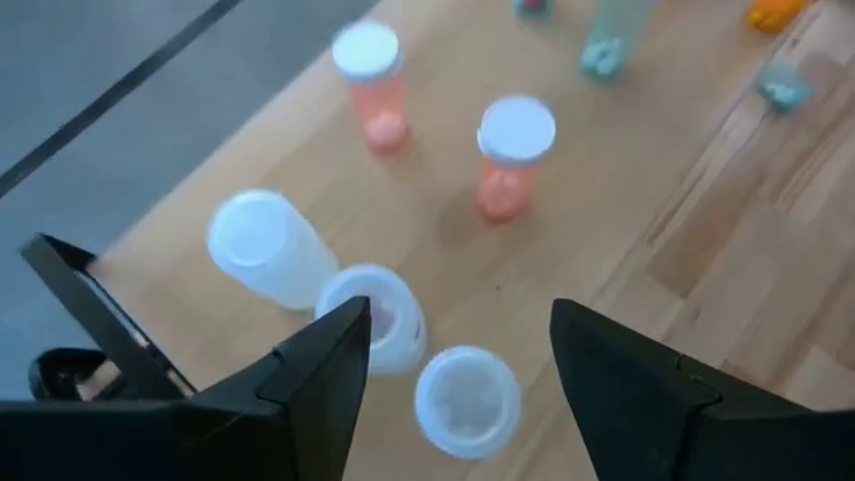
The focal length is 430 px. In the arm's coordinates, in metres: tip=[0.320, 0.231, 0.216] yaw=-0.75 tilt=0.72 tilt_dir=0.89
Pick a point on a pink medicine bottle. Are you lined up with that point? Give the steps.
Pink medicine bottle: pixel (517, 122)
Going straight down, the gripper lands at: (465, 357)
Gap right in the picture: about 0.020 m
Gap up in the picture: about 0.074 m
Picture right, in the arm's axes = (cos(yaw), sin(yaw)) = (cos(-0.75), sin(-0.75)) = (0.732, -0.682)
Picture up, in the arm's axes = (-sin(yaw), cos(yaw)) = (0.682, 0.732)
Move = gap right * picture right + gap up * picture up = 0.020 * (0.732, -0.682) + 0.074 * (0.682, 0.732) = (0.065, 0.041) m
New position = tip + move = (0.320, 0.231) + (0.065, 0.041) = (0.385, 0.272) m
Length of the move = sqrt(0.065^2 + 0.041^2) = 0.077 m
Lined up (within 0.02 m)? 0.077 >= 0.02, so no
